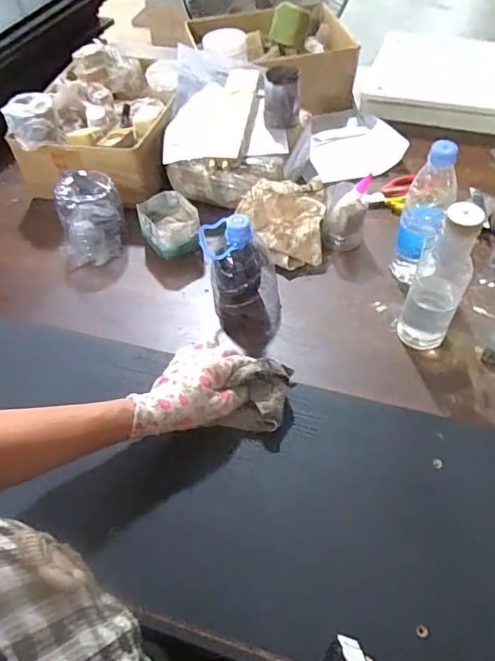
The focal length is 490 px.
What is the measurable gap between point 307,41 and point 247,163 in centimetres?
45.0

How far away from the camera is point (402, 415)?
537 mm

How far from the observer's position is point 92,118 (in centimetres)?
87.1

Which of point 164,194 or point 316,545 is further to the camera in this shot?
point 164,194

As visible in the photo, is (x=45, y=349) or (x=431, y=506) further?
(x=45, y=349)

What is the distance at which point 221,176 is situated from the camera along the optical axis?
831 millimetres

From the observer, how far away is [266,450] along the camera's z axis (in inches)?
20.43

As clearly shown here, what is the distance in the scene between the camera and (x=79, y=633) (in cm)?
25.9

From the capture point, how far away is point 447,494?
486 mm

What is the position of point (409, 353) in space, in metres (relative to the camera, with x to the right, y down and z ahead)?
(0.222, 0.033, 0.677)

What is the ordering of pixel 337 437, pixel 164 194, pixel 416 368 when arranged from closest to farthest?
pixel 337 437
pixel 416 368
pixel 164 194

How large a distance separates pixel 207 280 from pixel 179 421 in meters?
0.324

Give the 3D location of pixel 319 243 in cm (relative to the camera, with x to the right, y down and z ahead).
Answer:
(11.3, -13.6, 77.7)

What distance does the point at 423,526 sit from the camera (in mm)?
474

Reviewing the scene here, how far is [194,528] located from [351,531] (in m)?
0.156

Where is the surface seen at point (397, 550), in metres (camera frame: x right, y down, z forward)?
(0.145, 0.213, 0.465)

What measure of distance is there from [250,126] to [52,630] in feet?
2.582

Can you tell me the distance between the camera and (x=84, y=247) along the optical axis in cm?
79.6

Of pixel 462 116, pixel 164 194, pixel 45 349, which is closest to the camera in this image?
pixel 45 349

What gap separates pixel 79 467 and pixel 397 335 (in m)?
0.455

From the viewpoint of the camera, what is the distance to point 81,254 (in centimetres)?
79.7

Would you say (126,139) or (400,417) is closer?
(400,417)

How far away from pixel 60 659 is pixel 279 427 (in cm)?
31.9
